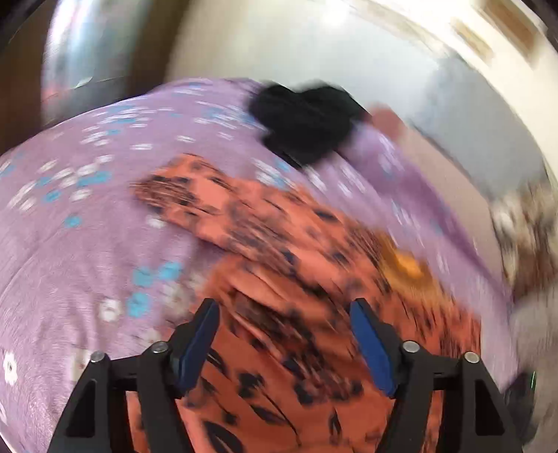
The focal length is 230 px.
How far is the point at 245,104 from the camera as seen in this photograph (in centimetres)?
54.7

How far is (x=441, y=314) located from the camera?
280 mm

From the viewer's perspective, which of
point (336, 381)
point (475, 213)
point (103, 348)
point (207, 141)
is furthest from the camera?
point (475, 213)

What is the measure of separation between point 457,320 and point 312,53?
0.921 m

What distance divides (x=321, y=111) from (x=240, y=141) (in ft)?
0.951

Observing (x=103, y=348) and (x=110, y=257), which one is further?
(x=110, y=257)

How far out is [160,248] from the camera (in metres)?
0.195

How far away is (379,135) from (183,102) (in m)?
0.498

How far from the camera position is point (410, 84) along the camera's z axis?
587 mm

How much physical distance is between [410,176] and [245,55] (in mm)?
792

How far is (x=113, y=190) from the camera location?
214 mm

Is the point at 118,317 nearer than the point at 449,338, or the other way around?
the point at 118,317

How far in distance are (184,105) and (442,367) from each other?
23.12 inches

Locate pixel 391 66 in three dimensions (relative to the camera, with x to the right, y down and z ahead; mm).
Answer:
(390, -573, 582)

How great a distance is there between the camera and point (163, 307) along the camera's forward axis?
157 millimetres

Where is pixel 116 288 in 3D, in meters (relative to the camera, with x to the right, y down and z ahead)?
(-0.135, 0.049, 0.147)

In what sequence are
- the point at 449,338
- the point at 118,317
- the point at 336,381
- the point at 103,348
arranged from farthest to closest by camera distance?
1. the point at 449,338
2. the point at 336,381
3. the point at 118,317
4. the point at 103,348

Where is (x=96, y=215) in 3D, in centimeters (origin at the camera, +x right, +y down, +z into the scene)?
(-19.1, -1.5, 18.2)

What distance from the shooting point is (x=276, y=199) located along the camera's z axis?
10.00 inches

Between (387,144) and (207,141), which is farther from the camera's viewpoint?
(387,144)

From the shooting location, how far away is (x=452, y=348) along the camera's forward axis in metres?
0.238

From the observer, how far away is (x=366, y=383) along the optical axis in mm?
162

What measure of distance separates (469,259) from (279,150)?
608 mm
